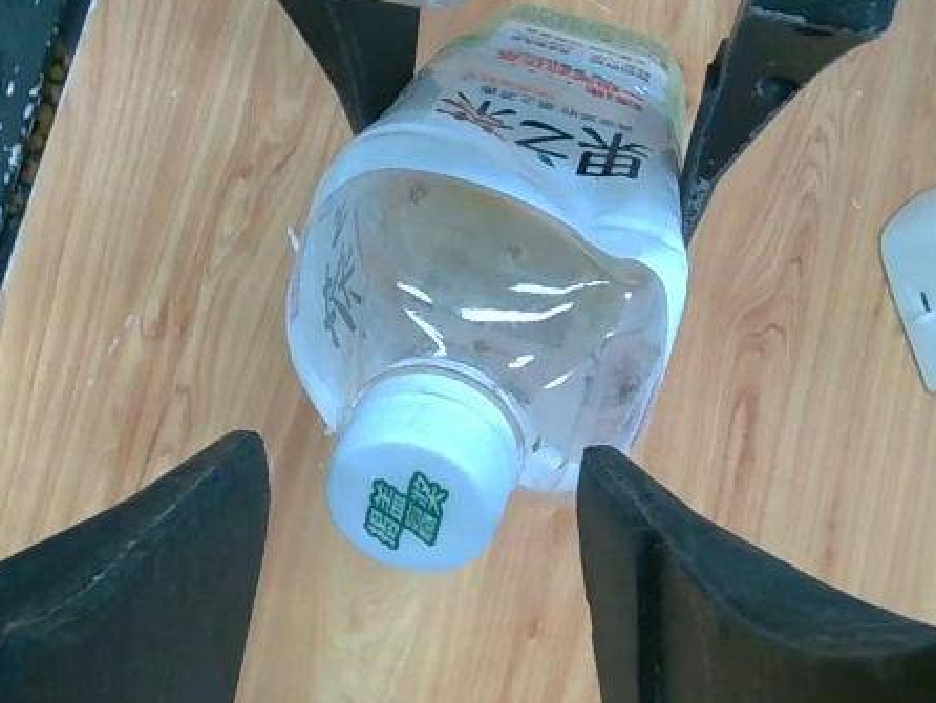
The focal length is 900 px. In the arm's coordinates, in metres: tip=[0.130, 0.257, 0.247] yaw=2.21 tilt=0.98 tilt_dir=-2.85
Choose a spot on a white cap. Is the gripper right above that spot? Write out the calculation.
White cap: pixel (422, 473)
Going straight down, the gripper lands at: (418, 460)
Gap right in the picture ≈ 0.000 m
Gap up in the picture ≈ -0.002 m
Picture right, in the arm's axes = (cos(yaw), sin(yaw)) = (cos(2.21), sin(2.21)) = (-0.597, 0.803)
Picture up, in the arm's axes = (-sin(yaw), cos(yaw)) = (-0.803, -0.597)
Move = gap right × picture right + gap up × picture up = 0.000 × (-0.597, 0.803) + (-0.002) × (-0.803, -0.597) = (0.002, 0.001) m
Target = tip + move = (0.130, 0.257) + (0.002, 0.001) = (0.132, 0.258) m
Length of the move = √(0.002² + 0.001²) = 0.002 m
Lined up (within 0.02 m)? 0.002 < 0.02, so yes
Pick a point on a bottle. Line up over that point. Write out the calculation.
Bottle: pixel (485, 303)
Going straight down, the gripper lands at: (418, 460)
Gap right in the picture ≈ 0.024 m
Gap up in the picture ≈ 0.028 m
Picture right, in the arm's axes = (cos(yaw), sin(yaw)) = (cos(2.21), sin(2.21)) = (-0.597, 0.803)
Picture up, in the arm's axes = (-sin(yaw), cos(yaw)) = (-0.803, -0.597)
Move = gap right × picture right + gap up × picture up = 0.024 × (-0.597, 0.803) + 0.028 × (-0.803, -0.597) = (-0.037, 0.003) m
Target = tip + move = (0.130, 0.257) + (-0.037, 0.003) = (0.093, 0.260) m
Length of the move = √((-0.037)² + 0.003²) = 0.037 m
Lined up to begin with (within 0.02 m)? 0.037 ≥ 0.02, so no
